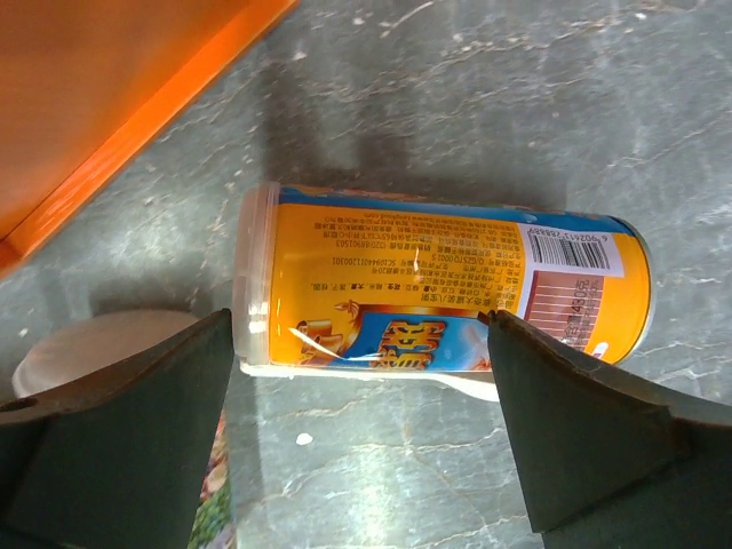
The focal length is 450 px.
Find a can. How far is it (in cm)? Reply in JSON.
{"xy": [355, 280], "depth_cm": 13.3}
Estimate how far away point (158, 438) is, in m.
0.095
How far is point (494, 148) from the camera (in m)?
0.194
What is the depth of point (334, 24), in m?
0.170
